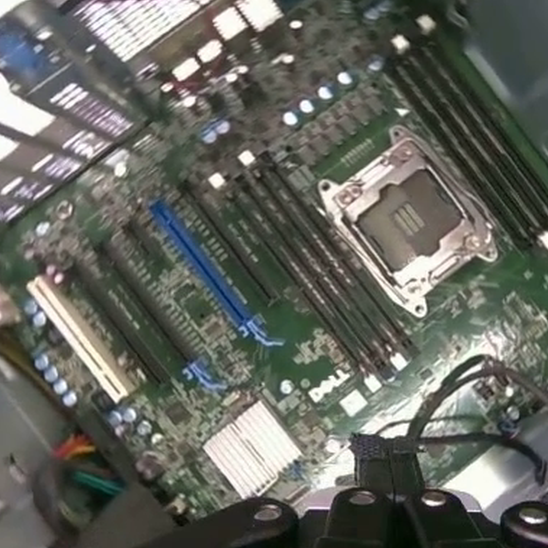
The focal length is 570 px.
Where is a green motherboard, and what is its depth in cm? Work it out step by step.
Location: (268, 344)
Edge pixels: (89, 411), (511, 116)
Apparent span = √((511 − 89)² + (411 − 116)²) = 515 px
Actual span ≈ 31.4 cm
Distance from the camera = focal length × actual span ÷ apparent span = 570 × 31.4 ÷ 515 = 34.8 cm
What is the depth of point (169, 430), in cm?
34.3
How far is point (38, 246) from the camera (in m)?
0.342
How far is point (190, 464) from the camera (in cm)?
34.3
